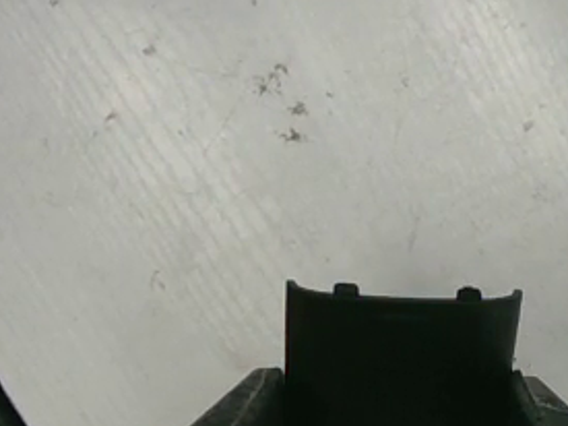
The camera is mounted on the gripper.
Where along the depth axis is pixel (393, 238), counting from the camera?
23.1 centimetres
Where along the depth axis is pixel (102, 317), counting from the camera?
24.7 centimetres
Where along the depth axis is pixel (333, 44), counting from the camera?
23.0 centimetres
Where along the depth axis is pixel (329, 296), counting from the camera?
14.0 centimetres
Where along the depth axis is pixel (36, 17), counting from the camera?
24.3 centimetres
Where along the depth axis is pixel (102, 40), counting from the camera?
24.1 centimetres
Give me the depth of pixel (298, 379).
14.2 centimetres
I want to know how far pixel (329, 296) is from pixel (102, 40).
13.2 centimetres
